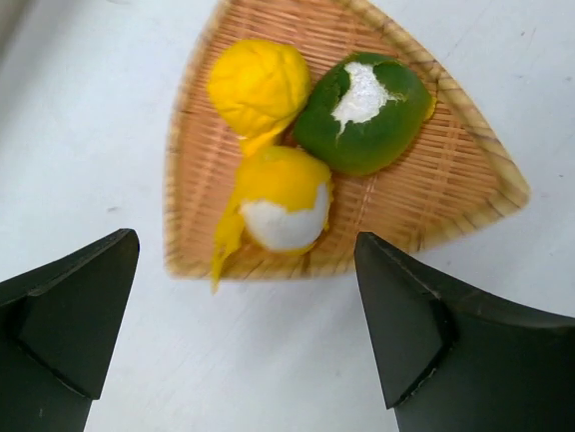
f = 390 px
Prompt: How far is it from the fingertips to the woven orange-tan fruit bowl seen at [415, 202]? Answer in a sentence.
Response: The gap is 142 millimeters.

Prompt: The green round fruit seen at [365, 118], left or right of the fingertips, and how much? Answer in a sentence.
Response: My estimate is 62 millimeters to the right.

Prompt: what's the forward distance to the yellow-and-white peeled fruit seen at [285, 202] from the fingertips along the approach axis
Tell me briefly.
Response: Around 53 millimeters to go.

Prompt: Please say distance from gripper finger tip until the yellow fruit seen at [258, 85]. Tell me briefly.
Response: 109 millimeters from the fingertips.

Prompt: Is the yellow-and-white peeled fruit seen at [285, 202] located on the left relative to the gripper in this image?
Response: No

